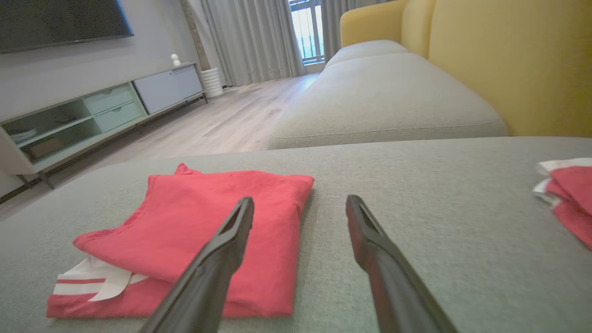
How much further away from here is pixel (100, 46) than pixel (535, 71) in inches? Digits only.

63.8

How far off is pixel (226, 203) from whoever took this picture in inches? Digits only.

8.2

please estimate depth for pixel (395, 81)
I need it in inches. Digits only.

26.9

